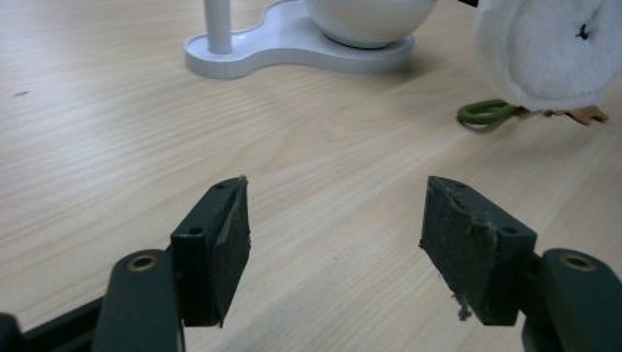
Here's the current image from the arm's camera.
(1) How far are the surface at (x=530, y=19) and the surface at (x=82, y=74) from each other, in millimetres?
Solution: 304mm
(2) How far are the surface at (x=564, y=153) and the surface at (x=379, y=166) from each other, in millimetres?
Solution: 167mm
(3) How far are the surface at (x=209, y=44) and the surface at (x=176, y=123) from each other, in millimetres?
Solution: 88mm
(4) Which one is more in the foreground, the surface at (x=209, y=44) or the surface at (x=530, y=19)?
Solution: The surface at (x=530, y=19)
(5) camera to the surface at (x=363, y=317) distance pls
[millimetres]
Solution: 141mm
(6) Quick one: the surface at (x=564, y=153) or the surface at (x=379, y=166), which is farther out from the camera?
Solution: The surface at (x=564, y=153)
